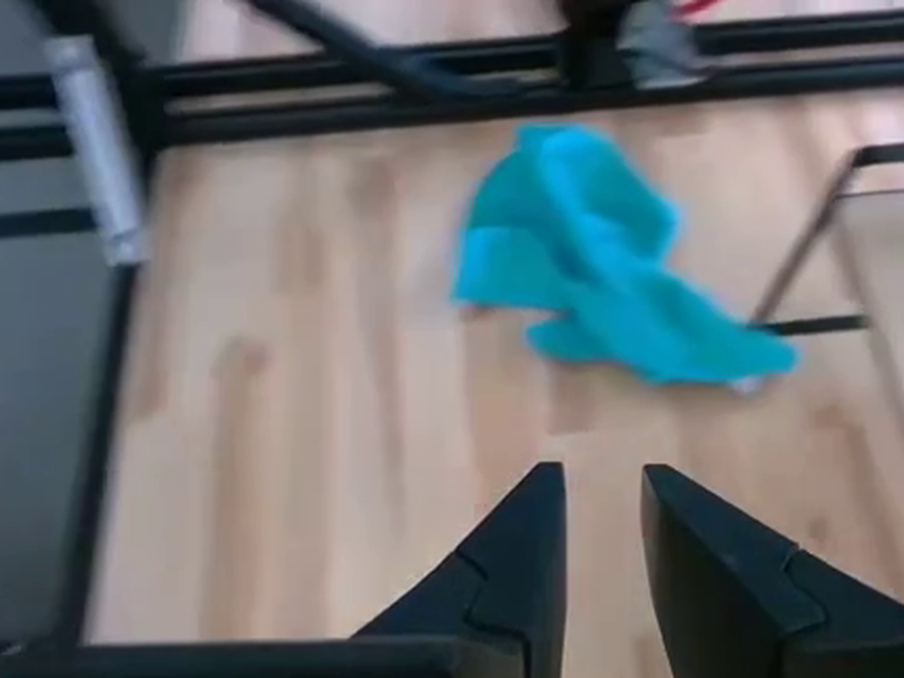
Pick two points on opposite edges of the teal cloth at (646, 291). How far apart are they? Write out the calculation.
Actual size ≈ 24.8 cm
Endpoints: (483, 187), (773, 373)
Apparent size = √((773 − 483)² + (373 − 187)²) = 345 px
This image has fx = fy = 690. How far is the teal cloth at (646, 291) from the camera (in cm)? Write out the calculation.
Depth = focal length × actual size / apparent size = 690 × 24.8 / 345 = 49.6 cm
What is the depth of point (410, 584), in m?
0.415
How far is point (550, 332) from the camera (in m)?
0.474
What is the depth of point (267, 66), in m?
0.566
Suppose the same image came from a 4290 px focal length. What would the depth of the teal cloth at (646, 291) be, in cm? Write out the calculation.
Depth = focal length × actual size / apparent size = 4290 × 24.8 / 345 = 308.4 cm
